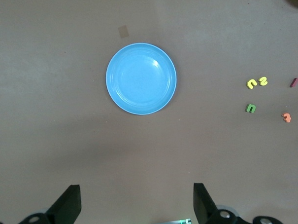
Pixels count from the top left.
Q1. what's the real distance the blue plate at [141, 78] to pixel [57, 40]
Roughly is fine.
A1. 259 millimeters.

Q2. What is the distance between the camera and the blue plate at [141, 78]? Roughly is fine.
A2. 550 millimeters.

Q3. Let me know whether pixel [19, 127] is farther from the camera than 1000 millimeters. Yes or no?
A3. No.

Q4. Distance from pixel [74, 169] to pixel [121, 196]? Roughly is fine.
A4. 184 millimeters.

Q5. What distance is pixel [121, 196] from the camera at? Roughly is fine.
A5. 640 millimeters.

Q6. What's the camera depth reading for pixel [57, 40]? Roughly is fine.
A6. 537 millimeters.

Q7. distance from camera to pixel [213, 109]? Roughly is fine.
A7. 573 millimeters.

